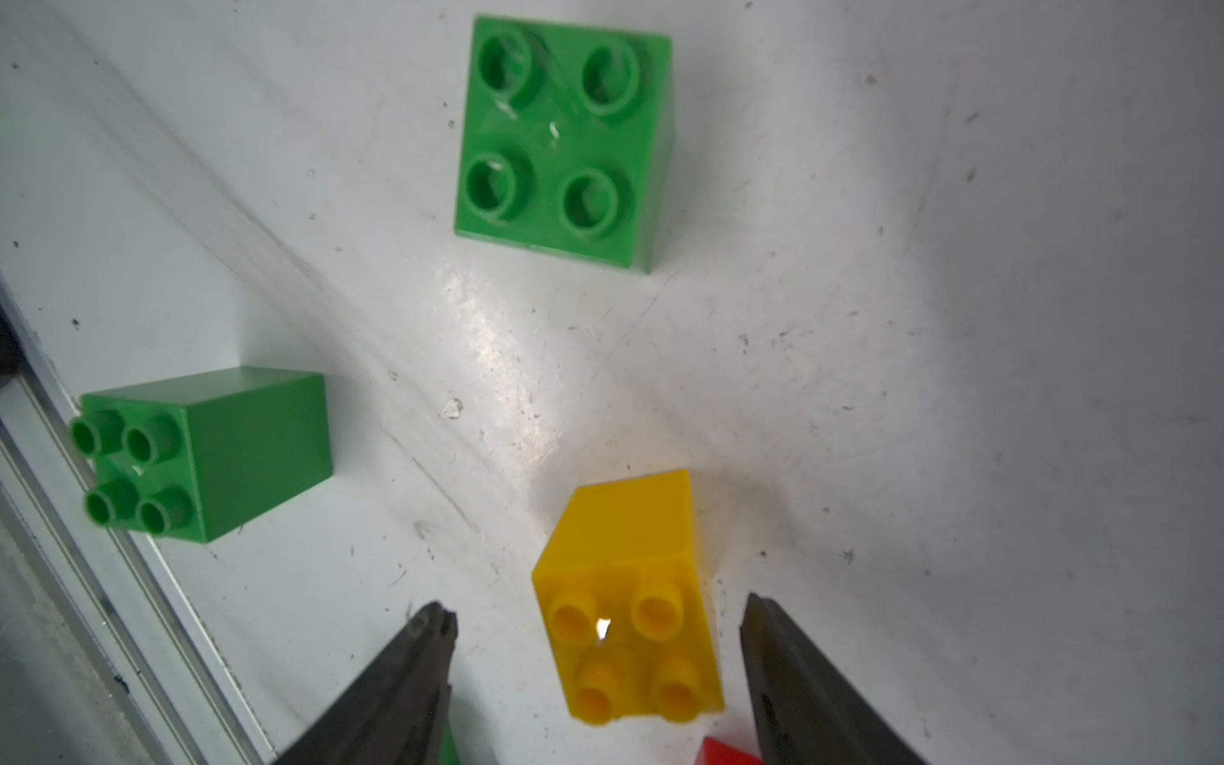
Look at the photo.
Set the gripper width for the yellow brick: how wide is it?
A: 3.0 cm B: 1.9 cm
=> A
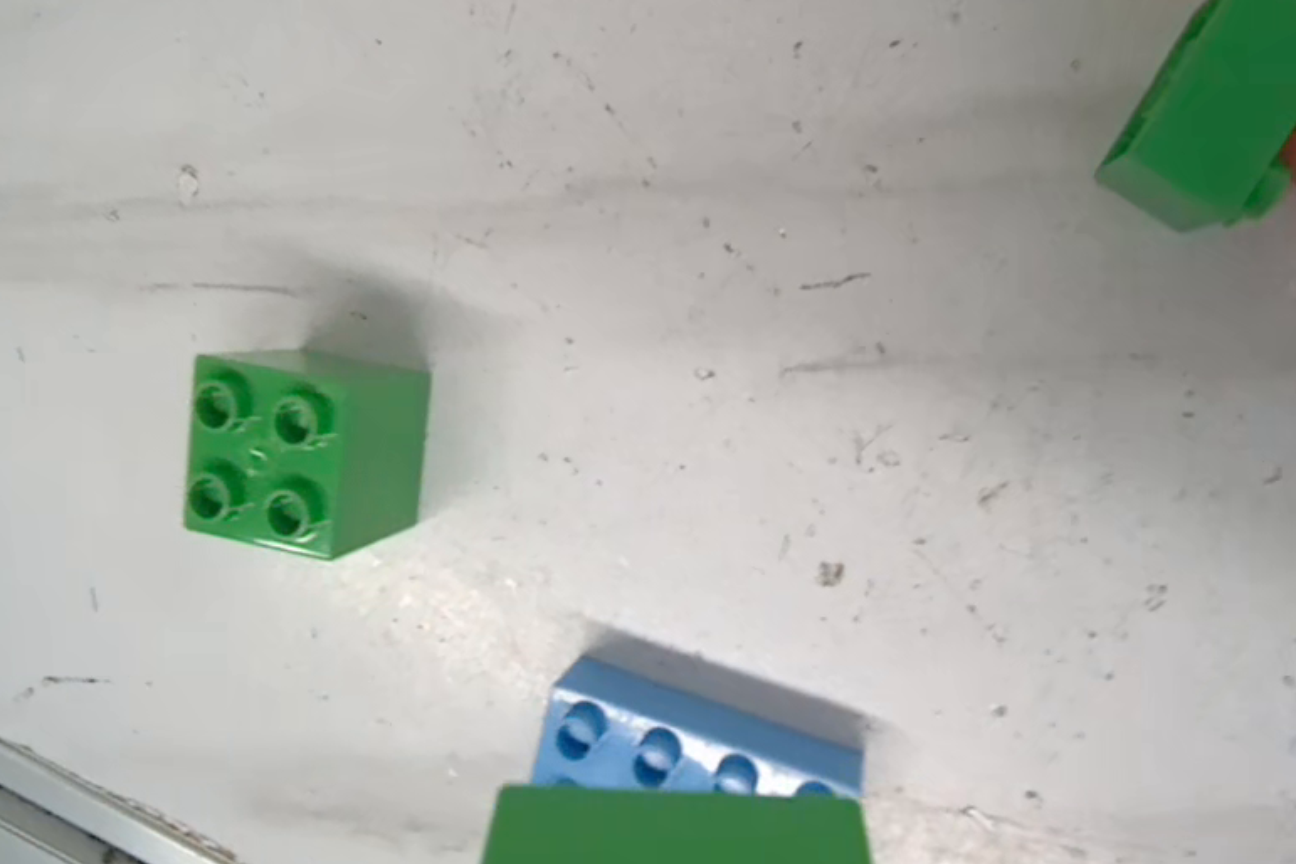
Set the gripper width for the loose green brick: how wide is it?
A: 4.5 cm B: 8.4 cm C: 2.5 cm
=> A
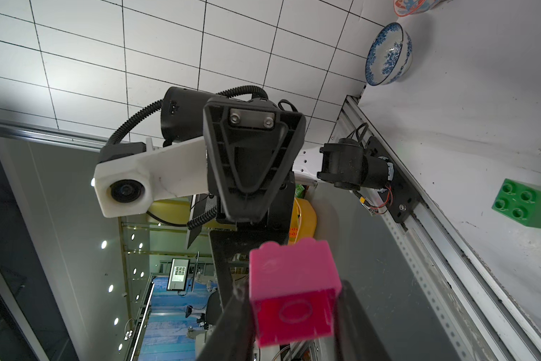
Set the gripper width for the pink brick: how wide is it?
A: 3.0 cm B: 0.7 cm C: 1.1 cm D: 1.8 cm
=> A
